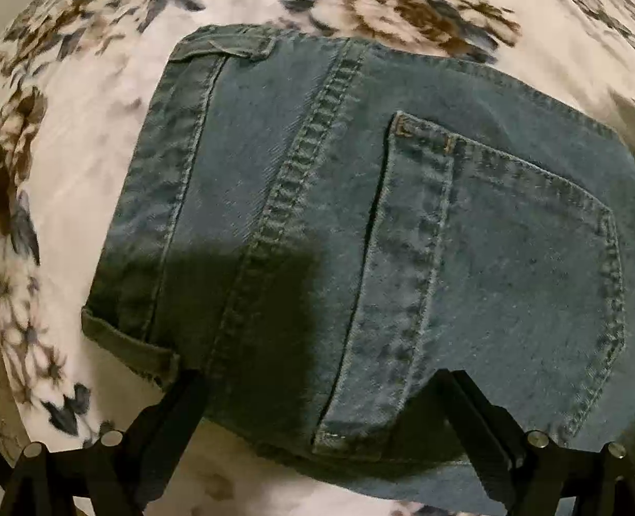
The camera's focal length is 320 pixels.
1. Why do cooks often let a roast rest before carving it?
Resting helps the meat hold on to its juices when it is cut.
2. What's the camera depth reading for the floral bedspread at (62, 150) (centimetres)? A rough figure will do. Return JSON.
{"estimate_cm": 15}
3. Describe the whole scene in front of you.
A faded blue denim garment is folded up, with a stitched pocket and waistband loops showing. It rests on a pale fabric printed with brown and dark grey flowers and leaves. Your black gripper fingers are at the bottom of the view, and shadows fall across the lower part of the denim.
4. Relative to the camera, is the point at (568, 258) farther off than the point at (119, 136)? Return JSON.
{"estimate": false}
5. Judging from the image, how far is the floral bedspread at (62, 150) from the point at (568, 258) (centimetres)? A rough figure will do. Return JSON.
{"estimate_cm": 29}
6. what is distance between the point at (182, 187) and the point at (273, 127)
Give it in centimetres. A rough figure will do. Return JSON.
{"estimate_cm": 5}
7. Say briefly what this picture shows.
A folded piece of blue denim clothing with a pocket lies on a floral fabric, with your two black gripper fingers reaching in from the bottom.
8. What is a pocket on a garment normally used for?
It is used for carrying small items such as keys, coins or a phone.
